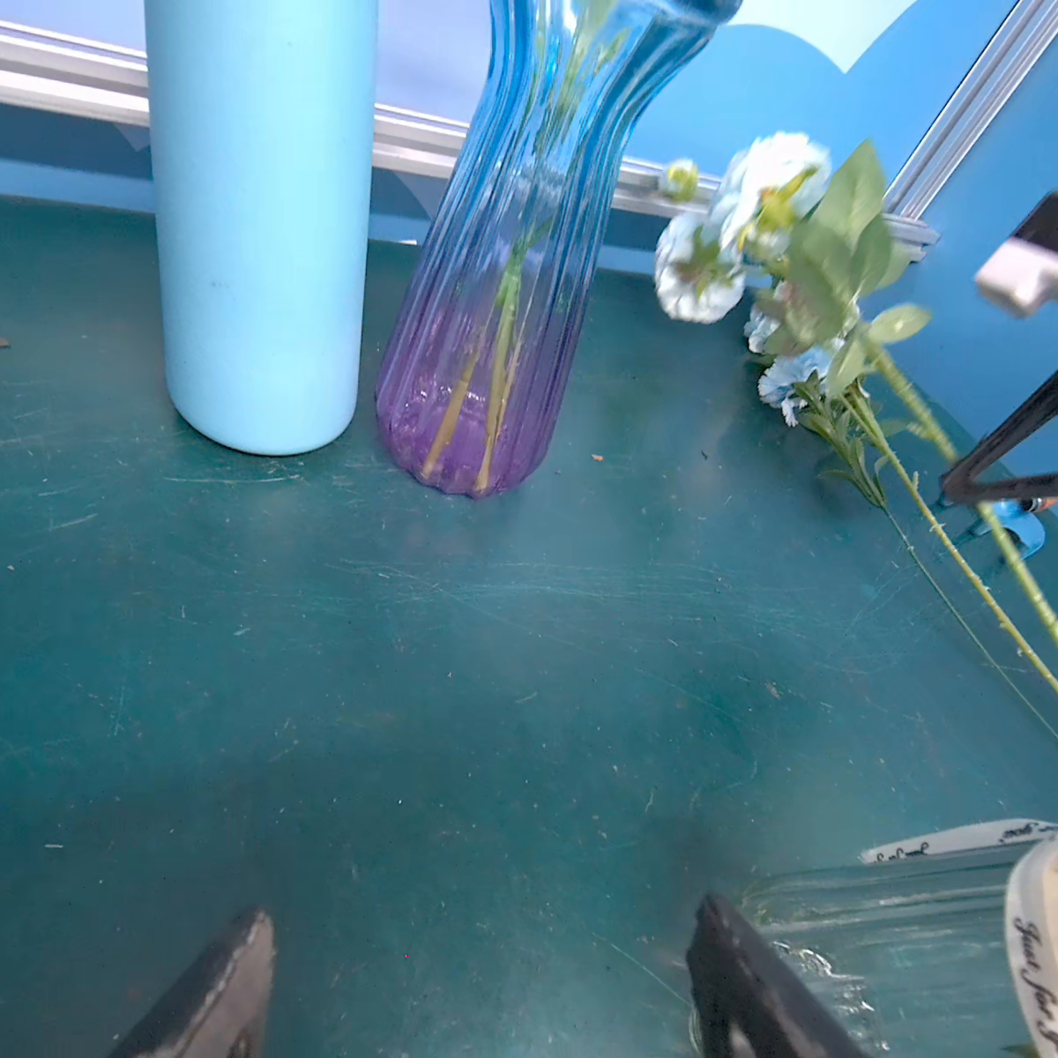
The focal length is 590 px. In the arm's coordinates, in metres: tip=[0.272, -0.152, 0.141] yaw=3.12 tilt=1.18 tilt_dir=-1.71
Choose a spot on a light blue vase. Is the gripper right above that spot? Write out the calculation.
Light blue vase: pixel (261, 75)
Going straight down, the gripper lands at: (371, 996)
Error right in the picture ≈ -0.085 m
Error up in the picture ≈ 0.216 m
Picture right, in the arm's axes = (cos(yaw), sin(yaw)) = (cos(3.12), sin(3.12)) = (-1.000, 0.022)
Picture up, in the arm's axes = (-sin(yaw), cos(yaw)) = (-0.022, -1.000)
Move = error right × picture right + error up × picture up = -0.085 × (-1.000, 0.022) + 0.216 × (-0.022, -1.000) = (0.080, -0.218) m
Goal = tip + move = (0.272, -0.152) + (0.080, -0.218) = (0.352, -0.370) m
Distance to move = √(0.080² + (-0.218)²) = 0.232 m
Lined up (within 0.02 m)? 0.232 ≥ 0.02, so no
